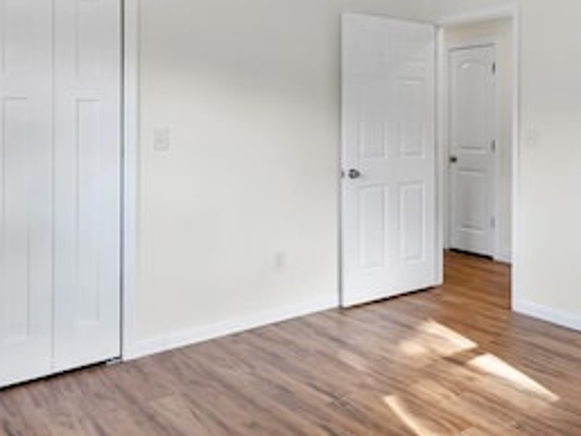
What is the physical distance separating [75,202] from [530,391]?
8.06ft

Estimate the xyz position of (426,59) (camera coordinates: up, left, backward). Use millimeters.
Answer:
(1204, -1026, -4586)

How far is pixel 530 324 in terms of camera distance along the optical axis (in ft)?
12.7

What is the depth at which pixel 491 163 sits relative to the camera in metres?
5.59

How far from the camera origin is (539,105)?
3772 millimetres

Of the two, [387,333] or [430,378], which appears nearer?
[430,378]

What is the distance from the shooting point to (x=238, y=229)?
4095 millimetres

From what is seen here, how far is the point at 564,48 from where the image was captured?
354 centimetres

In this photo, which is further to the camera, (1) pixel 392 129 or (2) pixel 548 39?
(1) pixel 392 129

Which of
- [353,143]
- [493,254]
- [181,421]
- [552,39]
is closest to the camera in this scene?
[181,421]

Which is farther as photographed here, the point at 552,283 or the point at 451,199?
the point at 451,199

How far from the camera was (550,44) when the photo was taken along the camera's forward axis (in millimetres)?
3628

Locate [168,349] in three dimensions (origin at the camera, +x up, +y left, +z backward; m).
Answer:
(-0.69, 0.61, -3.93)

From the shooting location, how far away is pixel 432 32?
4598 millimetres

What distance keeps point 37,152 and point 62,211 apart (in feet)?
1.05

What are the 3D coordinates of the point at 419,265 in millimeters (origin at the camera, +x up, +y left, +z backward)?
(-360, -996, -4787)

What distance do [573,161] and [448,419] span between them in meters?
1.78

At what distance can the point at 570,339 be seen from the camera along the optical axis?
3.53m

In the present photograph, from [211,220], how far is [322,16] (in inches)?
59.3

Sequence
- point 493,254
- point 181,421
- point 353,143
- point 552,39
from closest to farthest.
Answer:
point 181,421 → point 552,39 → point 353,143 → point 493,254

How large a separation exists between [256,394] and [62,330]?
1083 mm

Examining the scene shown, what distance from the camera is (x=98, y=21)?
11.5ft

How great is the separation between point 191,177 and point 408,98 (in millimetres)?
1669
